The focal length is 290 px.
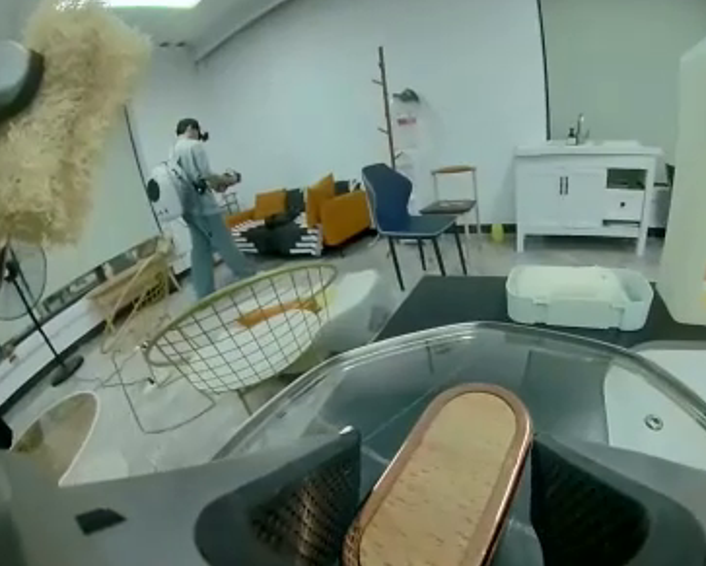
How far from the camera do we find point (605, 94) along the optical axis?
1.53 metres

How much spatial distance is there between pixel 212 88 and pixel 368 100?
240.2 centimetres

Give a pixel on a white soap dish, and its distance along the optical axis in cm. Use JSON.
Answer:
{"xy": [580, 294], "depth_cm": 18.2}

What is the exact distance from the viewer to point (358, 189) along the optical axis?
10.187ft

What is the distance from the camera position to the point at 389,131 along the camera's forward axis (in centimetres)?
226.8

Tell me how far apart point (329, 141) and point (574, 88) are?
2386 mm

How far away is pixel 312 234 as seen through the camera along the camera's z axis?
111.67 inches

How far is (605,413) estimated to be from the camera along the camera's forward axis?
0.12 m

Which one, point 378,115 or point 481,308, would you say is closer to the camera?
point 481,308

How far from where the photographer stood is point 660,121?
133.2 centimetres

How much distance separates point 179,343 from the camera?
2.04 meters

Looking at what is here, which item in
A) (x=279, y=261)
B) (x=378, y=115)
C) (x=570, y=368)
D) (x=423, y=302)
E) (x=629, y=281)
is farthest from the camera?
(x=279, y=261)

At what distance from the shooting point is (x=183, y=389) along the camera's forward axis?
5.367 ft

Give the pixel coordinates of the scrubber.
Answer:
(59, 115)

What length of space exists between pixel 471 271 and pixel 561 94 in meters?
1.69

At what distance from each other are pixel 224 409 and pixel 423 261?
5.158 ft

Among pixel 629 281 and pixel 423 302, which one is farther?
pixel 423 302

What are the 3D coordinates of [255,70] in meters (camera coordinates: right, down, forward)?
(-1.270, -2.435, 3.155)

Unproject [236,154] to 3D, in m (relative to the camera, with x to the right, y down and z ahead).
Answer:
(-1.597, -1.664, 3.845)
